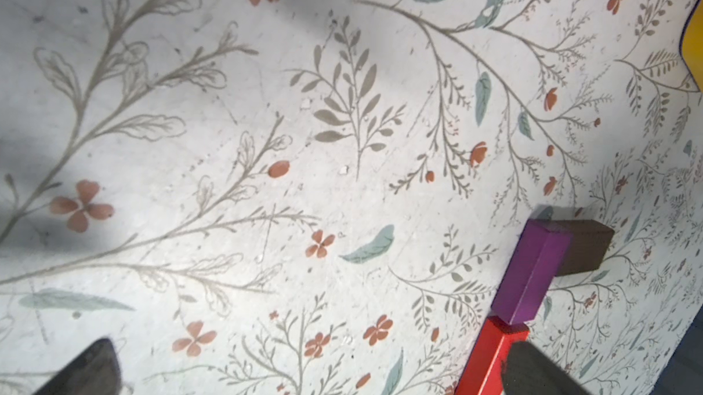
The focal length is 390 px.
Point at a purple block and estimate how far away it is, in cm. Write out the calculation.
Position in the image: (541, 249)
Edge pixels: (508, 324), (550, 228)
Size in pixels = √((550 − 508)² + (324 − 228)²) = 105 px
Physical size ≈ 5.9 cm
Distance from the camera = focal length × physical size ÷ size in pixels = 390 × 5.9 ÷ 105 = 21.9 cm
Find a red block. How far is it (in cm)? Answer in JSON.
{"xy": [479, 390], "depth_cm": 24.0}
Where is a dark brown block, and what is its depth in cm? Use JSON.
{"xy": [591, 237], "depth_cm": 24.6}
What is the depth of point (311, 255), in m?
0.153
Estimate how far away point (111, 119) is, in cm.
10.2
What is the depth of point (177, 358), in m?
0.137
